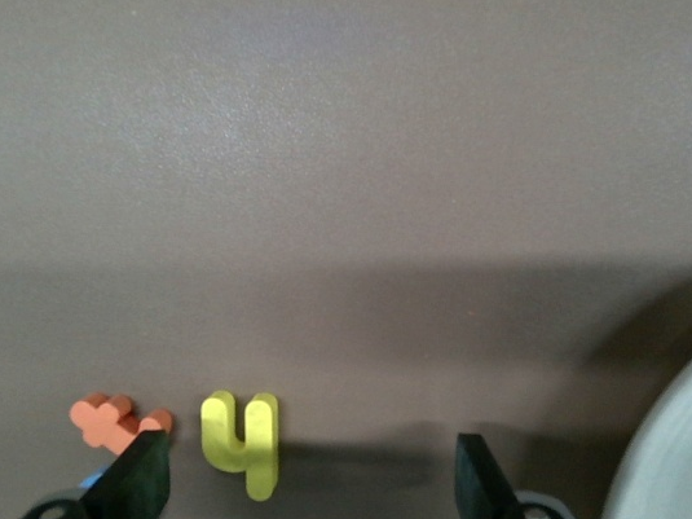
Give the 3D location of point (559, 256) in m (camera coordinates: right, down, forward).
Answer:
(0.064, -0.001, 0.149)

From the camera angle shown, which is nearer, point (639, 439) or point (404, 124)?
point (639, 439)

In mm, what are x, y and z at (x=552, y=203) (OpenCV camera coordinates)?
(62, -17, 148)

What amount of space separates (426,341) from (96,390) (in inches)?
4.42

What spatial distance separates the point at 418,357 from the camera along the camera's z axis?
0.514ft

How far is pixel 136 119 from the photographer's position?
0.524ft

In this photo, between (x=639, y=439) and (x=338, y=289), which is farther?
(x=338, y=289)

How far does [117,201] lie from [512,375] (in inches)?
5.43

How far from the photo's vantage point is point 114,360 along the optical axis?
16.8 centimetres

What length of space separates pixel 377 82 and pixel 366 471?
12.3 centimetres

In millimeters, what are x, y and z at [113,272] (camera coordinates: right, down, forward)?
(-77, 4, 165)

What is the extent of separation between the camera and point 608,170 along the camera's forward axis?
0.15m

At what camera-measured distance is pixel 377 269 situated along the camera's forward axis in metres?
0.16

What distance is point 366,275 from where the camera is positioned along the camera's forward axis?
15.6 cm

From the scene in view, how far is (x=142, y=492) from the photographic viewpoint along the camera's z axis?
13.1 cm

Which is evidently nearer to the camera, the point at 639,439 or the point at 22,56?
the point at 639,439

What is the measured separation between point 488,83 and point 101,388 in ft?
0.52

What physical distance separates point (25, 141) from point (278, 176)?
86mm

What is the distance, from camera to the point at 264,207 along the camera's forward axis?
15.8 centimetres

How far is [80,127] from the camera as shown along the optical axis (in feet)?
0.53

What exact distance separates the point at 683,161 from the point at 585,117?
31mm
